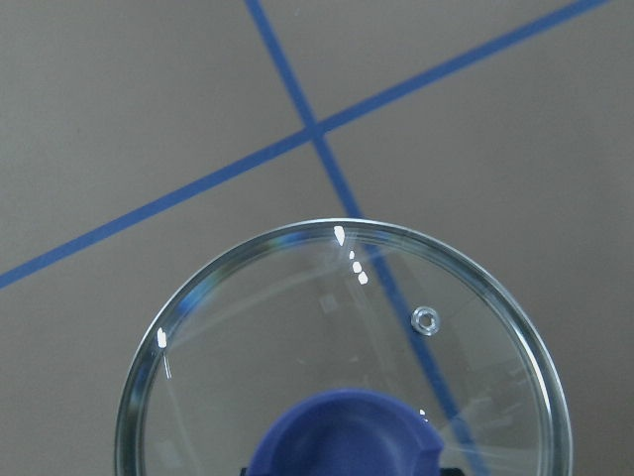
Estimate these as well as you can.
Can you tell if pixel (288, 239) is more than 100 mm away from the camera? Answer: Yes
Measure pixel (279, 147) to pixel (55, 56), straight line. Answer: ~202 mm
Check: pixel (552, 107) nearer than 700 mm to camera? Answer: Yes
What's the range from the camera to pixel (279, 147)? Answer: ~343 mm
